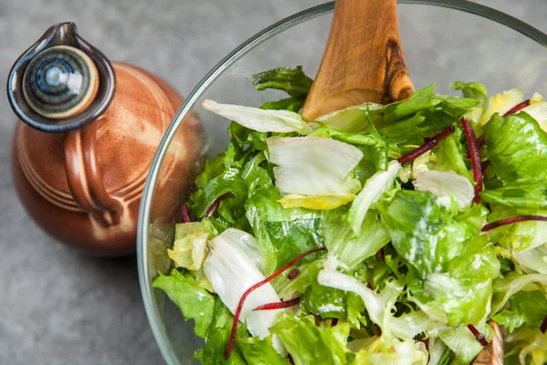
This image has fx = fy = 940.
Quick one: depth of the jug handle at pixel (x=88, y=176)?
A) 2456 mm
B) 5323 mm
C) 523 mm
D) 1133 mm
C) 523 mm
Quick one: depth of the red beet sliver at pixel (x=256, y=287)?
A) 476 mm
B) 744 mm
A) 476 mm
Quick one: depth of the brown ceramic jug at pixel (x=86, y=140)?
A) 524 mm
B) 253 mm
A) 524 mm
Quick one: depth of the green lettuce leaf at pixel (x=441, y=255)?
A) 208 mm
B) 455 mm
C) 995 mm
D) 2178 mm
B) 455 mm
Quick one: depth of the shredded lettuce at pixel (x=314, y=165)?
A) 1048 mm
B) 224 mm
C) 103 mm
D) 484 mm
D) 484 mm
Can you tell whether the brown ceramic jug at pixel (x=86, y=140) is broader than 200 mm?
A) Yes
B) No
B) No
